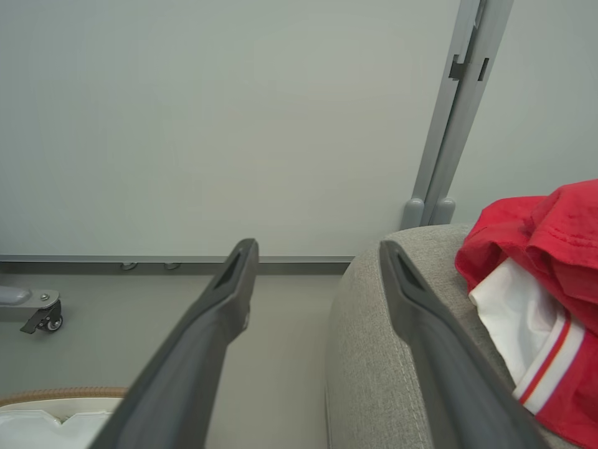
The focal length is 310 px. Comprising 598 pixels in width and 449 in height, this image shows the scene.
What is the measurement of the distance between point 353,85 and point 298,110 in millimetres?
100

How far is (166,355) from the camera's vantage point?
0.222 feet

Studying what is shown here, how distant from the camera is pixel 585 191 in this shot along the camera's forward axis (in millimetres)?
185

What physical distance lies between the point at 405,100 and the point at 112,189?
57.3cm

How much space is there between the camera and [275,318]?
25.67 inches

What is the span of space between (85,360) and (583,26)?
3.386ft

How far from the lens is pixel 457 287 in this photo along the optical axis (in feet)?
0.880

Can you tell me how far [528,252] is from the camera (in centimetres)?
18.5

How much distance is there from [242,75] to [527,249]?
45.8 centimetres

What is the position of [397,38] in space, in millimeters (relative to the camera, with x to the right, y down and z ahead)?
(153, -288, 460)

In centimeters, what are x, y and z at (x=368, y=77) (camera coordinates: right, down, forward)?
(11.4, -24.1, 49.1)

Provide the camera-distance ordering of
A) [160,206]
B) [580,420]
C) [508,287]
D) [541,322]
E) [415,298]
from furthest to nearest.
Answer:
[160,206] > [508,287] > [541,322] > [580,420] > [415,298]

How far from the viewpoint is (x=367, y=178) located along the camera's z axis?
59.5 cm

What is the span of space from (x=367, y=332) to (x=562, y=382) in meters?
0.147

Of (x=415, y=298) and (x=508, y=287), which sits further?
(x=508, y=287)

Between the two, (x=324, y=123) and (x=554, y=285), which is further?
(x=324, y=123)

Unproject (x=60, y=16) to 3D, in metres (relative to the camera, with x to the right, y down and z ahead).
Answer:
(-0.348, -0.303, 0.431)

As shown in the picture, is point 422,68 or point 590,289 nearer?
point 590,289

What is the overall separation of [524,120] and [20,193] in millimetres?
972

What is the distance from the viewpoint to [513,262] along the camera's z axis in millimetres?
214

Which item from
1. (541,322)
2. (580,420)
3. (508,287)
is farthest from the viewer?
(508,287)

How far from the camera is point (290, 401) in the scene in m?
0.514

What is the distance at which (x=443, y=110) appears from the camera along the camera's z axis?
52.5 cm
